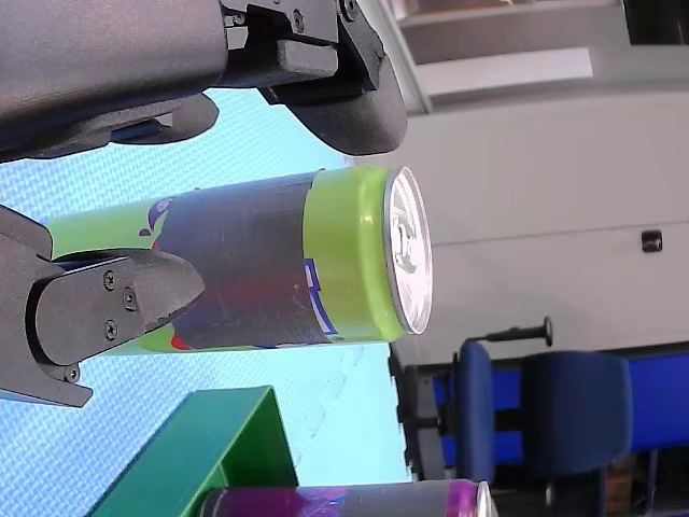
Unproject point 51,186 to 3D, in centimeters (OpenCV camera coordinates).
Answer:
(-9.8, -4.4, 27.7)

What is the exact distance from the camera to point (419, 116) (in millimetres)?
2468

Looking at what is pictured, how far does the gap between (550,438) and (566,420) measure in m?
0.08

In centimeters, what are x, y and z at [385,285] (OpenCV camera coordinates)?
(2.6, -0.3, 20.5)

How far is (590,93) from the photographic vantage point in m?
2.30

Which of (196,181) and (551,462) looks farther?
(551,462)

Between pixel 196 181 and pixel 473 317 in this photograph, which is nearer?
pixel 196 181

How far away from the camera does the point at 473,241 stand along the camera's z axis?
2.53m

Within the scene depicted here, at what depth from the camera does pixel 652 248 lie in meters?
2.31

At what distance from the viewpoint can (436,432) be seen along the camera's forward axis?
240.1 cm

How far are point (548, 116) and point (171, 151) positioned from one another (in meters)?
2.24

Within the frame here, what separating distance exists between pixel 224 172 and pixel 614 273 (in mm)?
2299

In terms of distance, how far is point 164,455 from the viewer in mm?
316

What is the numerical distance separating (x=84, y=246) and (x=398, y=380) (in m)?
2.32

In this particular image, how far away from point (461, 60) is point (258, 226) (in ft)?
8.11

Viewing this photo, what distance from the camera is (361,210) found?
0.676 feet

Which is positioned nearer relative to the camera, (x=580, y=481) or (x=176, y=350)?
(x=176, y=350)

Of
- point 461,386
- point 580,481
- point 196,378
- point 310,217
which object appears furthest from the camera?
point 580,481

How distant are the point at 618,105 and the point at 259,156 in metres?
2.17

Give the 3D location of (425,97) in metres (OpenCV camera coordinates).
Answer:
(0.470, -0.703, 2.477)

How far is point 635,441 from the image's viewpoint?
8.312 ft

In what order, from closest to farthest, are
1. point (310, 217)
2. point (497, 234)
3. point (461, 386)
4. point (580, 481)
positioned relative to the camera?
point (310, 217), point (461, 386), point (497, 234), point (580, 481)

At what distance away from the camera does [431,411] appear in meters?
2.45
